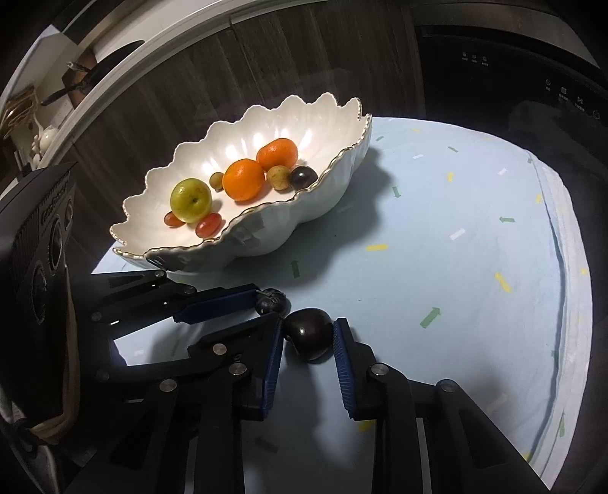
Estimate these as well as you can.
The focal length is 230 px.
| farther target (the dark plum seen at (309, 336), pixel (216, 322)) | Pixel (216, 322) |
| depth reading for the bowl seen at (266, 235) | 13 centimeters |
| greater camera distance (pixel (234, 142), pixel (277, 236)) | Pixel (234, 142) |
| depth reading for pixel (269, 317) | 13 centimeters |
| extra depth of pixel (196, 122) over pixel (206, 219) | 26 centimeters |
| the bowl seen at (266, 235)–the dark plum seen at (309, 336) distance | 6 centimeters |
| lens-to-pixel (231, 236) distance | 12 centimeters |
